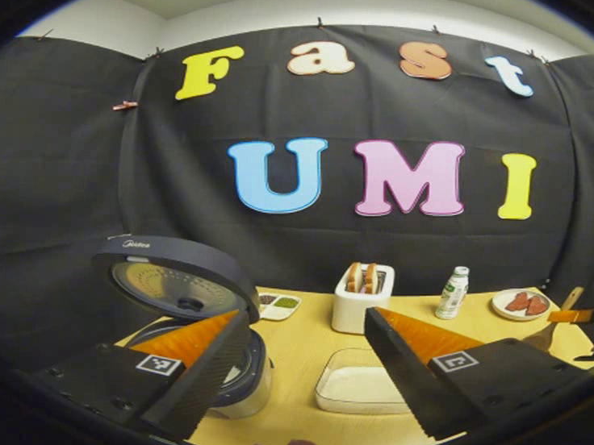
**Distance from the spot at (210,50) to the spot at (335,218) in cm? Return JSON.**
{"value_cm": 91.6}

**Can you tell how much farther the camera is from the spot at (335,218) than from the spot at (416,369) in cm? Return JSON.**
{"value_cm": 76.7}

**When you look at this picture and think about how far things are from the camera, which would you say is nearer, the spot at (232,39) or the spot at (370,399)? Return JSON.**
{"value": "spot at (370,399)"}

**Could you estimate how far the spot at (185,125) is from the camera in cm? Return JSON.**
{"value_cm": 86.4}

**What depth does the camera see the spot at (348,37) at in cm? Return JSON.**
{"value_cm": 68.1}

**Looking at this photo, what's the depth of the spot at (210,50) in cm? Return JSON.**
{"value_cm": 78.0}

